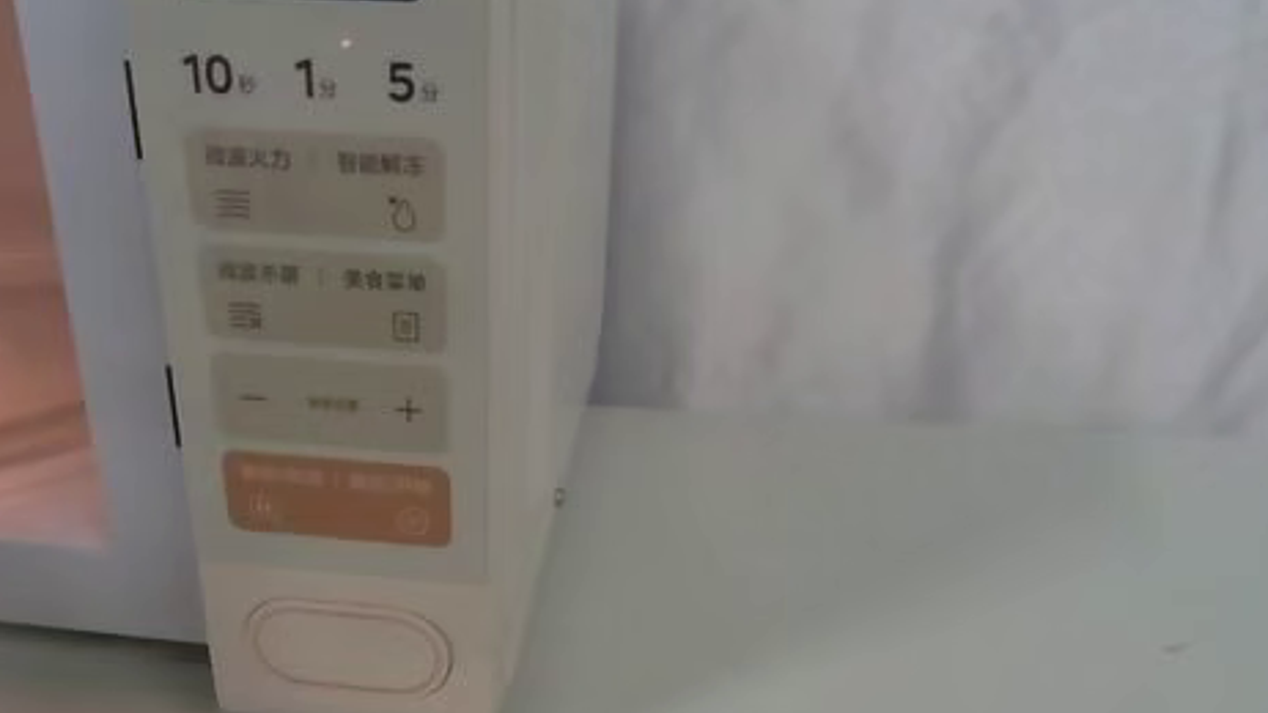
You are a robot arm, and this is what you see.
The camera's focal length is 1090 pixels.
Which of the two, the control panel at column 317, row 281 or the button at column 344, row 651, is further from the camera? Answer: button
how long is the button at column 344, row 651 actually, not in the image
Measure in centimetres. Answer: 5.7
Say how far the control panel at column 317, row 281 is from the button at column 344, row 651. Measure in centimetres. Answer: 10.4
